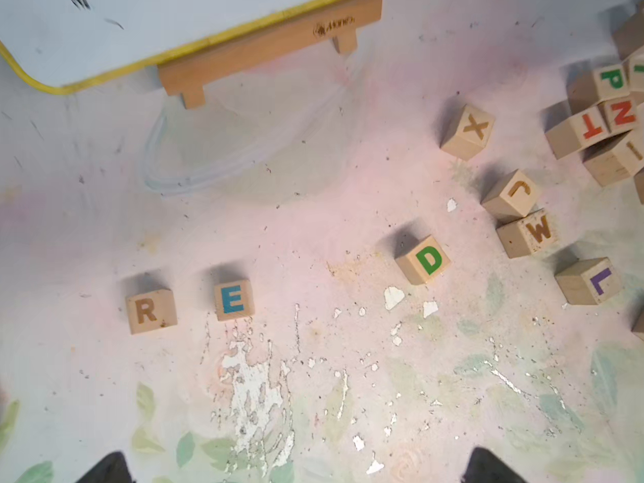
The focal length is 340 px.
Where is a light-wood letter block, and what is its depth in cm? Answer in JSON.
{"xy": [149, 309], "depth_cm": 28.2}
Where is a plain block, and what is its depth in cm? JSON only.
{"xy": [510, 200], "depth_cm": 29.7}
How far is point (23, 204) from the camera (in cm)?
31.4
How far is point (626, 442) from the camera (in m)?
0.313
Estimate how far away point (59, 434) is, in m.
0.299
